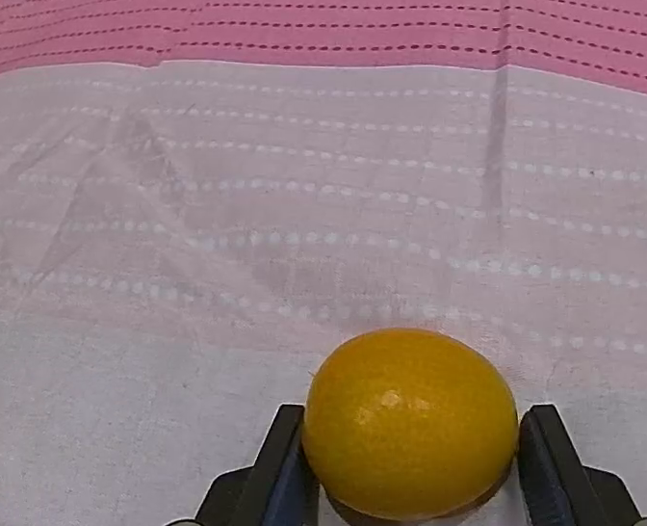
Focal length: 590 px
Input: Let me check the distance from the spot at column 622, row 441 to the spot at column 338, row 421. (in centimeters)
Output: About 6.3 cm.
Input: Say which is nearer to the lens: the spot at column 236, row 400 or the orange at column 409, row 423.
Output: The orange at column 409, row 423.
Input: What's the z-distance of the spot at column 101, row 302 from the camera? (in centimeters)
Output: About 16.0 cm.
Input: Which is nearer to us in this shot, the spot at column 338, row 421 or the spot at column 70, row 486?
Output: The spot at column 338, row 421.
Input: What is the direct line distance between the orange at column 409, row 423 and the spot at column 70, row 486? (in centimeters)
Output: About 8.4 cm.
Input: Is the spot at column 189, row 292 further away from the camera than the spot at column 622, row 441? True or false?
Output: True.
